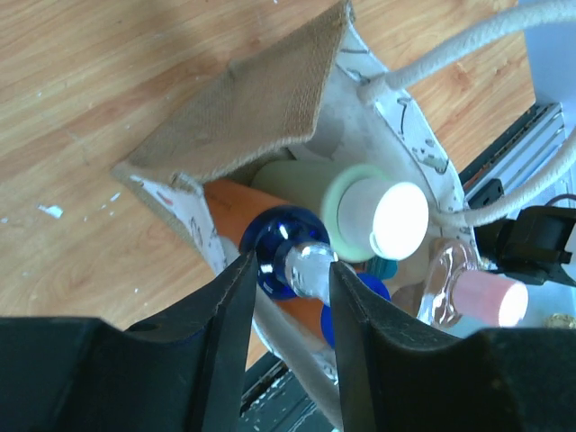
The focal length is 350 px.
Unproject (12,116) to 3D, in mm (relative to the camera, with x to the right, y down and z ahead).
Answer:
(-186, -68, 230)

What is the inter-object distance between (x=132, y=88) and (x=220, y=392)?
0.253m

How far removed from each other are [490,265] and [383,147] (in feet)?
0.997

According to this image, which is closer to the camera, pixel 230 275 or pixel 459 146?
pixel 230 275

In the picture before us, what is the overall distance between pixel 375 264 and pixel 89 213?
215 mm

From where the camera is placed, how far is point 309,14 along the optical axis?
1.077 feet

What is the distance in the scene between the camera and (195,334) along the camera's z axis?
64 mm

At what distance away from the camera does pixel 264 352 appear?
36.2 centimetres

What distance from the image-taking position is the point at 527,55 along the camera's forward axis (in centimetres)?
52.2

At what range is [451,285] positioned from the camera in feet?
0.734

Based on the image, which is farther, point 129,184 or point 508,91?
point 508,91

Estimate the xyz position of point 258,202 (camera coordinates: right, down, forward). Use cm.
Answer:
(-2.0, -1.0, 20.7)

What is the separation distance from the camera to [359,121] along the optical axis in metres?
0.228

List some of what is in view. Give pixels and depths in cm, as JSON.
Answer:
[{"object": "pink cap", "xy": [486, 300], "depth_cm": 20.3}, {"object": "wide white cap", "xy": [378, 217], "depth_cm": 19.9}]

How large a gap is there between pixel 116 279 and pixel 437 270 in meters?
0.241

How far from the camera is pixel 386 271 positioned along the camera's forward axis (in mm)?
250

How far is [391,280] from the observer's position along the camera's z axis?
0.250m

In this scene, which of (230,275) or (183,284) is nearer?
(230,275)
